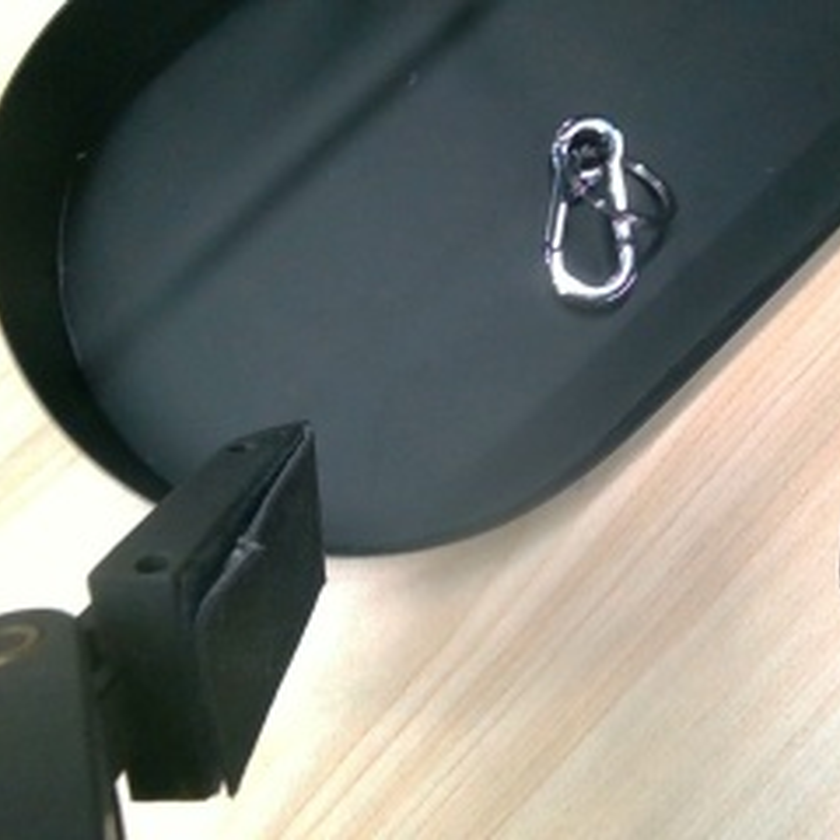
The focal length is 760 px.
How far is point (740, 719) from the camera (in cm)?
18.1
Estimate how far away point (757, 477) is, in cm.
19.2
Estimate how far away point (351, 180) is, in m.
0.193
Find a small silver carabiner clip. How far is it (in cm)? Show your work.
Position in the image: (589, 166)
Opposite edges: (604, 307), (613, 128)
Size in pixels = sqrt((613 - 604)^2 + (307 - 128)^2) = 179 px
True size: about 4.9 cm
Distance = focal length * true size / size in pixels = 760 * 4.9 / 179 = 20.8 cm
